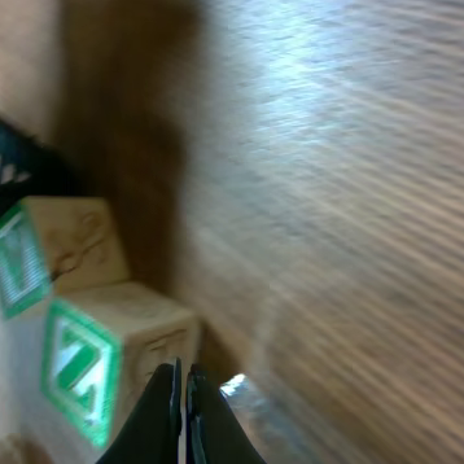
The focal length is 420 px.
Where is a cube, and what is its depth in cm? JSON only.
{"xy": [118, 329], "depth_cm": 10.0}
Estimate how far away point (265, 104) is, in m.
0.102
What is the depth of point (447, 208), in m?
0.079
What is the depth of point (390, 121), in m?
0.085
